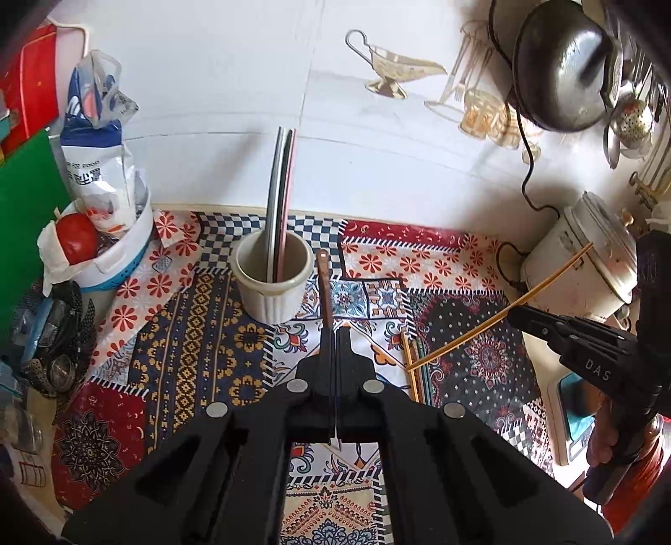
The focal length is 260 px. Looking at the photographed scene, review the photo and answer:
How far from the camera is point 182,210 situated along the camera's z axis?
362mm

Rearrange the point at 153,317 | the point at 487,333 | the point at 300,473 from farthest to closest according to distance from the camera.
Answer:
the point at 487,333 > the point at 153,317 > the point at 300,473

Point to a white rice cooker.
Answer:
(587,260)

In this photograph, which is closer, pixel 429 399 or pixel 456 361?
pixel 429 399

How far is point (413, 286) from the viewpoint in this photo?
41.4cm

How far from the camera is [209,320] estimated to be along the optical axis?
1.000 feet

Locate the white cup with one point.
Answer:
(273,281)

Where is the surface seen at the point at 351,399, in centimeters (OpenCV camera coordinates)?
(0.5, 4.4, 7.9)

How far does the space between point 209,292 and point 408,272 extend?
0.318 m

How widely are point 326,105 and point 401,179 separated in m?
0.162

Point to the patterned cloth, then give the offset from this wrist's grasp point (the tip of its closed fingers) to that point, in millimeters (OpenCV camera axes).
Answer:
(201,361), offset (-163, 76, 139)

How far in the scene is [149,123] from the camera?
246 mm

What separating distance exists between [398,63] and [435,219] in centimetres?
28.2

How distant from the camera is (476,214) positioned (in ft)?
1.417

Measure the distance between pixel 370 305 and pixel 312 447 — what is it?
212 millimetres

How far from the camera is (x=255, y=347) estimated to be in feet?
0.972

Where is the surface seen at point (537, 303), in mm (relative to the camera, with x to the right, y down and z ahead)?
(410, 68, 404)

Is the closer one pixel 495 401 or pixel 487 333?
pixel 495 401

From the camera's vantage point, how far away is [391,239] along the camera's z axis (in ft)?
1.496

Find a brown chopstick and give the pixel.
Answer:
(323,285)

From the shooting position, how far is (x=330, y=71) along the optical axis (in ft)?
0.784
